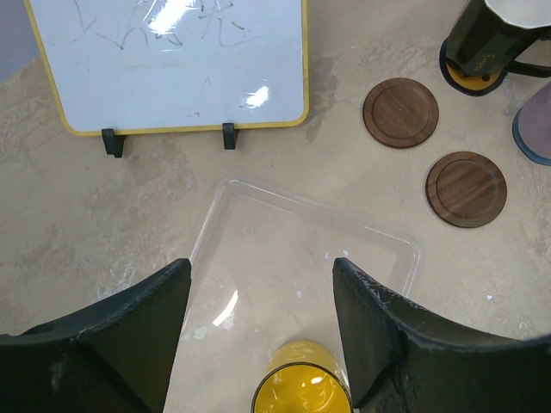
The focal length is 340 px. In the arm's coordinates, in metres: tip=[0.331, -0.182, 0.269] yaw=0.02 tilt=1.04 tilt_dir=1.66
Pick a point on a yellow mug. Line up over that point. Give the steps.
Yellow mug: pixel (303, 382)
Going straight down, the gripper lands at: (294, 273)
Gap right in the image: about 0.012 m
Gap up in the image: about -0.096 m
Image right, in the arm's axes = (cos(yaw), sin(yaw)) = (cos(0.02), sin(0.02)) = (1.000, 0.020)
Image up, in the arm's axes = (-sin(yaw), cos(yaw)) = (-0.020, 1.000)
Move = gap right * image right + gap up * image up = 0.012 * (1.000, 0.020) + (-0.096) * (-0.020, 1.000) = (0.014, -0.096) m
Target = tip + move = (0.331, -0.182) + (0.014, -0.096) = (0.345, -0.278) m
Length of the move = sqrt(0.014^2 + (-0.096)^2) = 0.097 m
Lined up already (within 0.02 m)? 0.097 >= 0.02, so no
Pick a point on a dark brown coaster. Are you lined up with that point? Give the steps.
Dark brown coaster: pixel (466, 182)
Going straight down, the gripper lands at: (294, 273)
Gap right in the image: about 0.201 m
Gap up in the image: about 0.102 m
Image right, in the arm's axes = (cos(yaw), sin(yaw)) = (cos(0.02), sin(0.02)) = (1.000, 0.020)
Image up, in the arm's axes = (-sin(yaw), cos(yaw)) = (-0.020, 1.000)
Move = gap right * image right + gap up * image up = 0.201 * (1.000, 0.020) + 0.102 * (-0.020, 1.000) = (0.199, 0.106) m
Target = tip + move = (0.331, -0.182) + (0.199, 0.106) = (0.530, -0.076) m
Length of the move = sqrt(0.199^2 + 0.106^2) = 0.225 m
Lined up (within 0.02 m)? 0.225 >= 0.02, so no
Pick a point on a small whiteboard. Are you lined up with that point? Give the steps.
Small whiteboard: pixel (136, 66)
Going straight down, the gripper lands at: (294, 273)
Gap right in the image: about -0.170 m
Gap up in the image: about 0.228 m
Image right, in the arm's axes = (cos(yaw), sin(yaw)) = (cos(0.02), sin(0.02)) = (1.000, 0.020)
Image up, in the arm's axes = (-sin(yaw), cos(yaw)) = (-0.020, 1.000)
Move = gap right * image right + gap up * image up = -0.170 * (1.000, 0.020) + 0.228 * (-0.020, 1.000) = (-0.175, 0.225) m
Target = tip + move = (0.331, -0.182) + (-0.175, 0.225) = (0.156, 0.043) m
Length of the move = sqrt((-0.175)^2 + 0.225^2) = 0.285 m
Lined up (within 0.02 m)? 0.285 >= 0.02, so no
